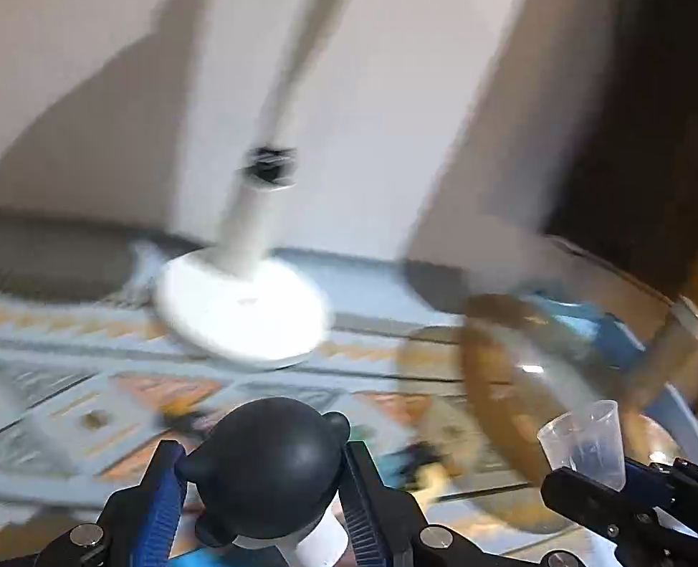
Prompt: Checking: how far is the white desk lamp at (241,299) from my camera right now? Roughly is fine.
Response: The white desk lamp at (241,299) has a depth from the camera of 15 in.

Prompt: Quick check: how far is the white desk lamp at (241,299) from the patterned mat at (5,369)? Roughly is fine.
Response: Taking depth into account, the white desk lamp at (241,299) and the patterned mat at (5,369) are 8 in apart.

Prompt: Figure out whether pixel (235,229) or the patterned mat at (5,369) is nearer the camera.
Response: In the depth comparison of the patterned mat at (5,369) and pixel (235,229), the closer one is the patterned mat at (5,369).

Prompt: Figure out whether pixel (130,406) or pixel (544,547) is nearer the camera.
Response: Measured from the camera, the closer of pixel (544,547) and pixel (130,406) is pixel (130,406).

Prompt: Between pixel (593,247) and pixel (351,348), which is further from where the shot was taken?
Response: Between pixel (351,348) and pixel (593,247), the one lying at greater depth is pixel (593,247).

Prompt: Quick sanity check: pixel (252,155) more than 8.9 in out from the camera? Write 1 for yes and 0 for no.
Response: 1

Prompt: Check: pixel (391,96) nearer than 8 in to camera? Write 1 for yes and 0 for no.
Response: 0

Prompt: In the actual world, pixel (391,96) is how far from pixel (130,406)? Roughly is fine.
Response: The straight-line distance between pixel (391,96) and pixel (130,406) is 15 in.

